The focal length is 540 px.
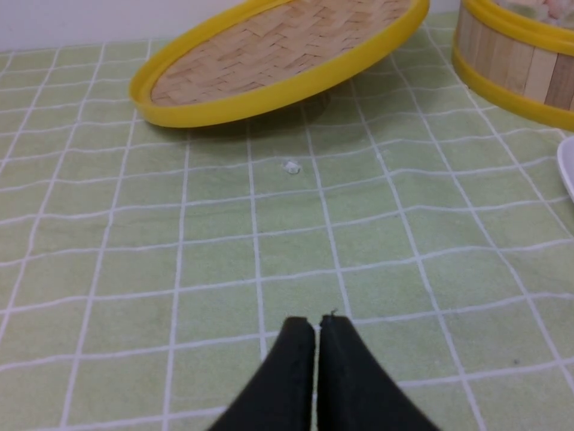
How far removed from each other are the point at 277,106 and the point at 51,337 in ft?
0.638

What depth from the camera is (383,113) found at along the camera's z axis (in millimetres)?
443

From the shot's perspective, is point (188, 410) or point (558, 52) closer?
point (188, 410)

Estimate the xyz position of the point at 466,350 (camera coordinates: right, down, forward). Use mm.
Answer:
(91, 68, 269)

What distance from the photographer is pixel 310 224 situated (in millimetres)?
348

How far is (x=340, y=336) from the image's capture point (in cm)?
10.2

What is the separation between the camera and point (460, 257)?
315mm

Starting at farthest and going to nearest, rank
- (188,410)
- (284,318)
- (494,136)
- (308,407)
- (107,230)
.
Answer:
(494,136) → (107,230) → (284,318) → (188,410) → (308,407)

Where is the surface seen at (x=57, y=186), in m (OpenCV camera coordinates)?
(-0.168, -0.021, 0.403)

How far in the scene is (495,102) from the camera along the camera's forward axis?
43.9cm

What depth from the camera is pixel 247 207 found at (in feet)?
1.199

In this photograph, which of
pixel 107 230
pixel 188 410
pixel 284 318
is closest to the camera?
pixel 188 410

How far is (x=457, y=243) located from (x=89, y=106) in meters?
0.347

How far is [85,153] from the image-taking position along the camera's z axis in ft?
1.419

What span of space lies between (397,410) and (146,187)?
339 millimetres

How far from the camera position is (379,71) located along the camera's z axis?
49.7cm

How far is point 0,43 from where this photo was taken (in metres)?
0.614

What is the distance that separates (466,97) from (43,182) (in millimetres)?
342

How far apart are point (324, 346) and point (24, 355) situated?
24.3 centimetres

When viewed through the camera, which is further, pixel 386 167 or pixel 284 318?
pixel 386 167

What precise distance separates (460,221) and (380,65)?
0.732ft

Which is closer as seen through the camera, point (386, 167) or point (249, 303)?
point (249, 303)

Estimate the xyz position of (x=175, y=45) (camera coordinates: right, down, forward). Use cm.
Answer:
(-10.7, -16.4, 52.9)
